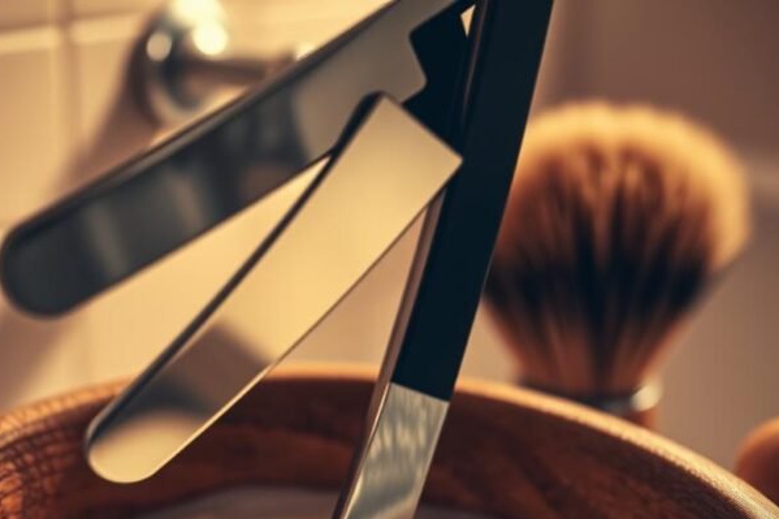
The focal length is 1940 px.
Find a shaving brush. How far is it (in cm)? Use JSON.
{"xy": [611, 250], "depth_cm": 37.3}
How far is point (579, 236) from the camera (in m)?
0.375
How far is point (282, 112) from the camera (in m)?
0.237
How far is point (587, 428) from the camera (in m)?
0.299
